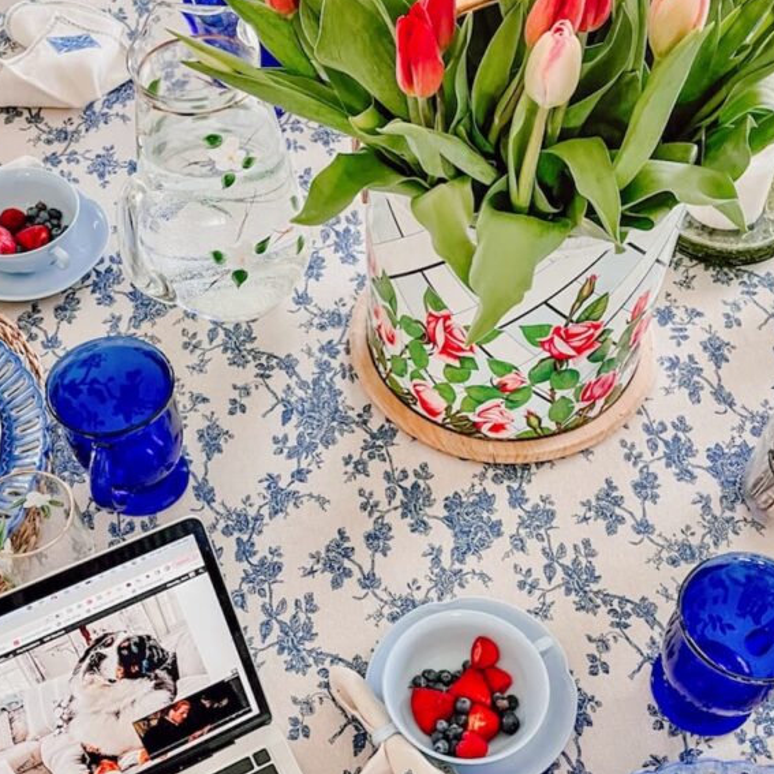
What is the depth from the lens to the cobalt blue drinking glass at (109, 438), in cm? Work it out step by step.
Edge pixels: (118, 336), (118, 514)
True size parallel to the image plane ~ 15.0 cm
Size in pixels = 514 - 336 = 178 px
Focal length ~ 1070 px
Depth = focal length * true size / size in pixels = 1070 * 15.0 / 178 = 90.2 cm
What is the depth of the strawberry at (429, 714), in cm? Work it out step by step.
Edge pixels: (426, 687), (426, 736)
True size parallel to the image plane ~ 3.6 cm
Size in pixels = 736 - 687 = 49 px
Depth = focal length * true size / size in pixels = 1070 * 3.6 / 49 = 78.6 cm
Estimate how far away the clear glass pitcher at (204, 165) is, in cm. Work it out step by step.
Edge pixels: (212, 7), (210, 322)
True size parallel to the image plane ~ 27.6 cm
Size in pixels = sqrt((212 - 210)**2 + (322 - 7)**2) = 315 px
Depth = focal length * true size / size in pixels = 1070 * 27.6 / 315 = 93.8 cm
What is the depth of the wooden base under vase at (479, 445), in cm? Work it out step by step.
Edge pixels: (349, 346), (649, 392)
True size parallel to the image plane ~ 26.9 cm
Size in pixels = sqrt((649 - 349)**2 + (392 - 346)**2) = 304 px
Depth = focal length * true size / size in pixels = 1070 * 26.9 / 304 = 94.7 cm
